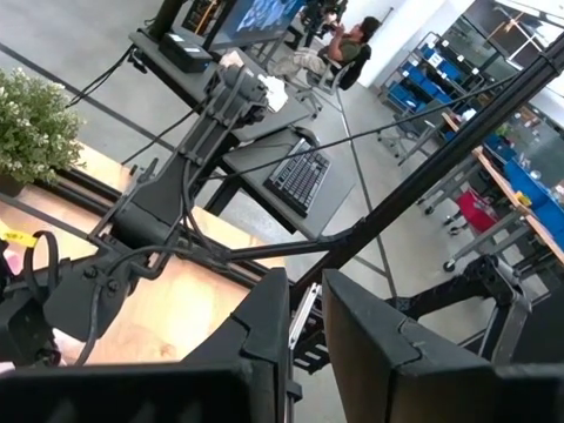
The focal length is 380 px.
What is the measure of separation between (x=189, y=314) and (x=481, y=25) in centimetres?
590.7

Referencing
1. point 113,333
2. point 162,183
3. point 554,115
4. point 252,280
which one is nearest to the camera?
point 162,183

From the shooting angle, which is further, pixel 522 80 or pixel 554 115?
pixel 554 115

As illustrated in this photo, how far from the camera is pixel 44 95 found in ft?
1.865

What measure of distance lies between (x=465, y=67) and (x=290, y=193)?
510.4 centimetres

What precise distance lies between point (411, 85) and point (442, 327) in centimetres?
359.3

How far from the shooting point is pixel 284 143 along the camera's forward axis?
143.7 centimetres

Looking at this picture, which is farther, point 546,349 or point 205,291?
point 546,349

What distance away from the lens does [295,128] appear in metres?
1.530

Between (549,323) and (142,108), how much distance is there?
321.0cm

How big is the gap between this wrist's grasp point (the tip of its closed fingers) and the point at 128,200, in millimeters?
343

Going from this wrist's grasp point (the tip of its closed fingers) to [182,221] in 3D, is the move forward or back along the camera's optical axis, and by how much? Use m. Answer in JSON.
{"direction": "forward", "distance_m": 0.354}

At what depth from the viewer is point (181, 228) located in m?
0.441

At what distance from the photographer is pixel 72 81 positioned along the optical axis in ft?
8.310

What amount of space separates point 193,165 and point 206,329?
40.8 centimetres

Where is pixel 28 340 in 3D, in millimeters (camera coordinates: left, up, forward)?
(238, -121, 346)

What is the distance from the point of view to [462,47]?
529.0 centimetres

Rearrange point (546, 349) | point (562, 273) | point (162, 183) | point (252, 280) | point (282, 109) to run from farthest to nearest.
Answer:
1. point (562, 273)
2. point (546, 349)
3. point (282, 109)
4. point (252, 280)
5. point (162, 183)

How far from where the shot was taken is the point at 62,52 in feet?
8.797

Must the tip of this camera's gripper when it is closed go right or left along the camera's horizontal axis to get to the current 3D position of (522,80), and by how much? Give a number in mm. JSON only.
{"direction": "right", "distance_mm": 381}

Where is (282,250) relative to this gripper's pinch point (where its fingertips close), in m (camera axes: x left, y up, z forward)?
(0.007, -0.067, 0.739)

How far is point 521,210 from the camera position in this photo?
4.594 m

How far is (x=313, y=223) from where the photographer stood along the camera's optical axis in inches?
44.94

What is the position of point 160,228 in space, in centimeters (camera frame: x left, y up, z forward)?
(13.4, -1.9, 41.4)

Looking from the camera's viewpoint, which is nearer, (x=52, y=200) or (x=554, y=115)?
(x=52, y=200)

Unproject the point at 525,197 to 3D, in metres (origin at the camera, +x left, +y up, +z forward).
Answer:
(-3.004, 0.166, 4.752)

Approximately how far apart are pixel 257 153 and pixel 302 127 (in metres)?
0.382
